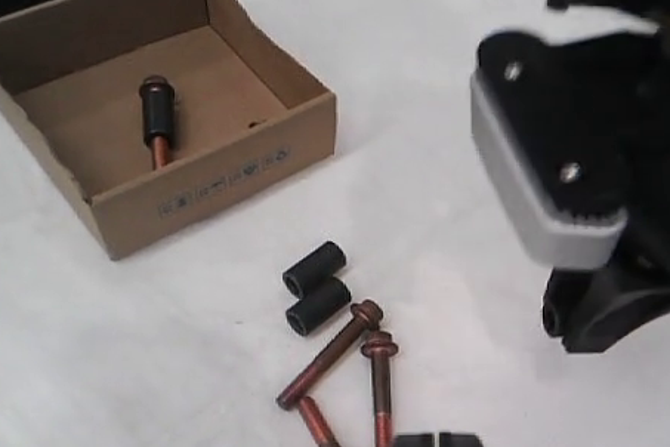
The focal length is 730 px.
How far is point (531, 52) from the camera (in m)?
0.189
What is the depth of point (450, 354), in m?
0.406
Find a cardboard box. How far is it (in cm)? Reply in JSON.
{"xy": [212, 162], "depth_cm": 39.4}
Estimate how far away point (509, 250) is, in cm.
45.0
